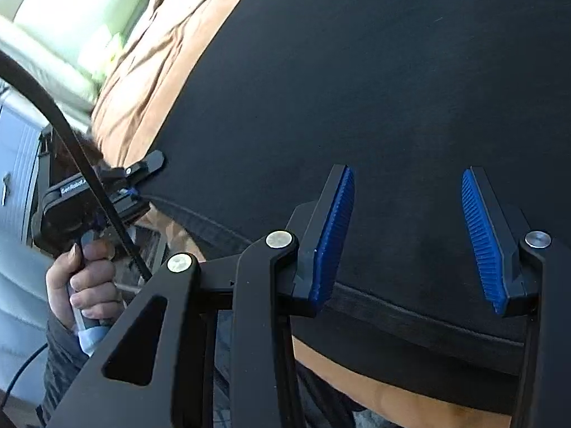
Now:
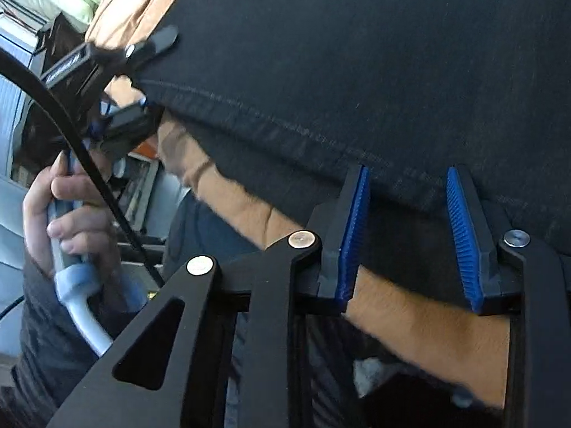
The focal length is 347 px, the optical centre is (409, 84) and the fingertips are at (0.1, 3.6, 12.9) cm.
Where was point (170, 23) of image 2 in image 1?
[164, 139]
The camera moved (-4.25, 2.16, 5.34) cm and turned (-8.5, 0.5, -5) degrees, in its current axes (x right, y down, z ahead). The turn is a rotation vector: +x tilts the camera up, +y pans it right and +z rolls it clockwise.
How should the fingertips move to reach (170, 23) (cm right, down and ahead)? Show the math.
In image 1: (164, 139)
Lens distortion: too large to triangulate
Estimated depth: about 22.9 cm
Right of the camera: about -19.3 cm
Down from the camera: about -5.0 cm
From the fingertips = (right, down, depth) - fingertips = (-19.3, -5.0, 22.9) - (0.1, 3.6, 12.9) = (-19.4, -8.6, 10.0) cm
Between the fingers? no
